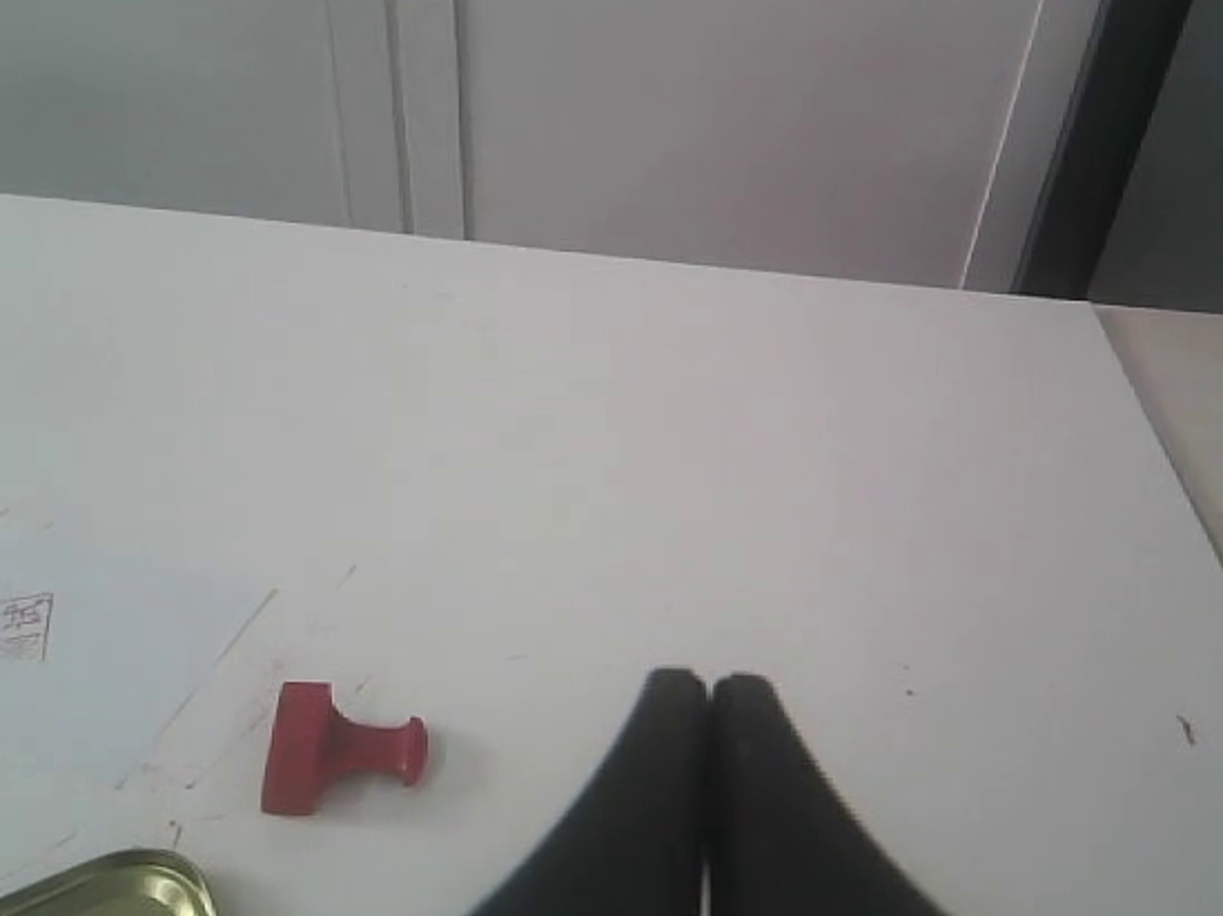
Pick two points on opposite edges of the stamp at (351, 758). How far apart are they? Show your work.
Physical span ≈ 5.4 cm
Endpoints: (271, 743), (424, 772)
Apparent span = √((424 - 271)² + (772 - 743)²) = 156 px
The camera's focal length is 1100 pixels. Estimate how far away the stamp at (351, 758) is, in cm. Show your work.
Distance = focal length · physical span / apparent span = 1100 · 5.4 / 156 = 38.1 cm
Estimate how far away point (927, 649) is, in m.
0.48
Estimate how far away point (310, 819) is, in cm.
39.0
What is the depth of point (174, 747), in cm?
40.8
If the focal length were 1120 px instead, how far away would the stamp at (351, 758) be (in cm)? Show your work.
Distance = focal length · physical span / apparent span = 1120 · 5.4 / 156 = 38.8 cm
